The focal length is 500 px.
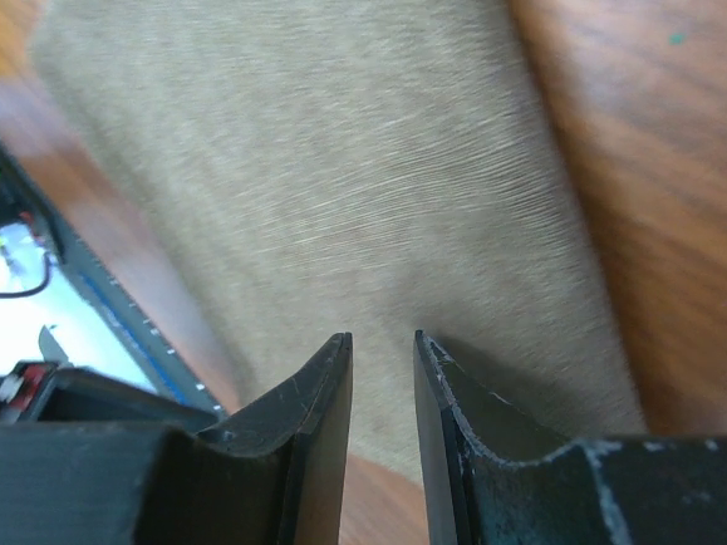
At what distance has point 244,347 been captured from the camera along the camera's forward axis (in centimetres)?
28.4

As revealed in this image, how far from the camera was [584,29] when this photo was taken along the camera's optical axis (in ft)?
0.289

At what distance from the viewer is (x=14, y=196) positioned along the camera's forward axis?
1.743 feet

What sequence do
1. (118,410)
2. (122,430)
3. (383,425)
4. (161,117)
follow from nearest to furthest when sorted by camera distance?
(122,430)
(383,425)
(161,117)
(118,410)

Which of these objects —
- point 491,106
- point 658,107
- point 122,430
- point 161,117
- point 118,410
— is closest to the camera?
point 122,430

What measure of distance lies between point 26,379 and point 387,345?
17.3 centimetres

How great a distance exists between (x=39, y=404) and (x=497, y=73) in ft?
0.776

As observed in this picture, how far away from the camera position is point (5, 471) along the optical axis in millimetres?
33

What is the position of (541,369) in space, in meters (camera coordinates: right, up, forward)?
(0.046, -0.025, 0.126)

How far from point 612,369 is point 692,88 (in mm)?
61

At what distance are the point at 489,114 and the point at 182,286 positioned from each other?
251 mm

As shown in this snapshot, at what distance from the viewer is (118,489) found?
0.104 feet

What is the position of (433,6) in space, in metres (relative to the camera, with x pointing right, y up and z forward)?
(0.015, 0.057, 0.106)

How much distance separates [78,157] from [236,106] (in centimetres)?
23.7

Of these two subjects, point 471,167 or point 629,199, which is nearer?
point 629,199

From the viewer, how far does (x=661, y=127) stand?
86mm

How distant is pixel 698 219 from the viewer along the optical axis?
0.287 feet

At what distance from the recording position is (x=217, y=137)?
0.195 metres

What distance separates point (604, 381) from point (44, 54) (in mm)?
326

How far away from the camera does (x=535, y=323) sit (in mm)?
122

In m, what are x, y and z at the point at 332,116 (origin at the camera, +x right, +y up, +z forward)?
(-0.009, 0.045, 0.145)

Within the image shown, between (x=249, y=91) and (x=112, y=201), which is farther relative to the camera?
(x=112, y=201)

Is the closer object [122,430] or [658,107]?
[122,430]
